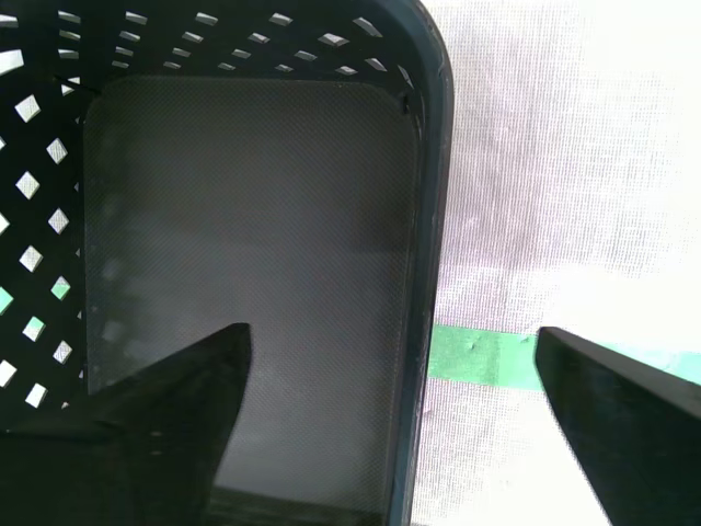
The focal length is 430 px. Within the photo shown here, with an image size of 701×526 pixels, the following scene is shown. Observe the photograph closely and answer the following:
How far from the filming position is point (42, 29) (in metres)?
0.113

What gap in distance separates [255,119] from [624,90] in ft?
0.377

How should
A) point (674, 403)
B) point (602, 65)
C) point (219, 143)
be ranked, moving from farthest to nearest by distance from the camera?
point (219, 143) > point (602, 65) > point (674, 403)

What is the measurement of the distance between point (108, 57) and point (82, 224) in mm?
62

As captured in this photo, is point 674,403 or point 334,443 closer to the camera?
point 674,403

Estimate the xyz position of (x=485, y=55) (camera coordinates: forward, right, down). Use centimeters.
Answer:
(12.9, 3.9, -6.5)

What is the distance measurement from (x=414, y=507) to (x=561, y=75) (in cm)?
15.6

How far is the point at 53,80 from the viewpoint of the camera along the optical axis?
0.440ft

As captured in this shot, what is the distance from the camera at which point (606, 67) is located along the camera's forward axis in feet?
0.408

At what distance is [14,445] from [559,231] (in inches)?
5.40

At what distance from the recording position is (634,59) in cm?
12.3

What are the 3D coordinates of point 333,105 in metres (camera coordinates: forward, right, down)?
(0.137, -0.008, -0.052)

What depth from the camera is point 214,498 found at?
165 millimetres

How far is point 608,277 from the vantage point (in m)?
0.133

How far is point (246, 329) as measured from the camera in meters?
0.104

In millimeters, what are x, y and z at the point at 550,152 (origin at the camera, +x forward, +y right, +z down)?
(130, 59, -35)

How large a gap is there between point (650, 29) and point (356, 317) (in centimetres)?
12.4

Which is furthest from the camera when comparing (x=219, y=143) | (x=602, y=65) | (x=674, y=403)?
(x=219, y=143)

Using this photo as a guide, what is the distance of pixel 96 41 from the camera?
11.9cm

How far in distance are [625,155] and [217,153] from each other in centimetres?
13.1

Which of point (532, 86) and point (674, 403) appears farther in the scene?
point (532, 86)

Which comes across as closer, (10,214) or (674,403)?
(674,403)

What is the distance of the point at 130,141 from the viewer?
0.150m
